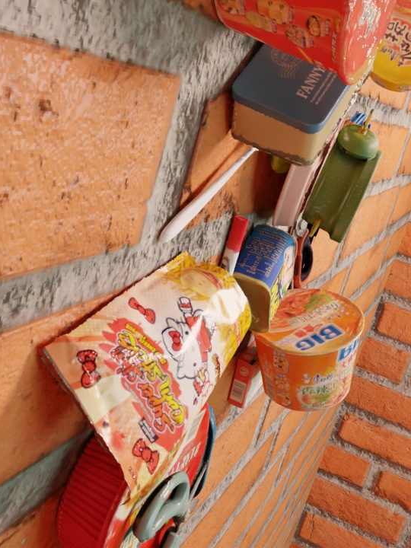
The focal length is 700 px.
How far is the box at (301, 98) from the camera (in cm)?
62.6
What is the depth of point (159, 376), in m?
0.510
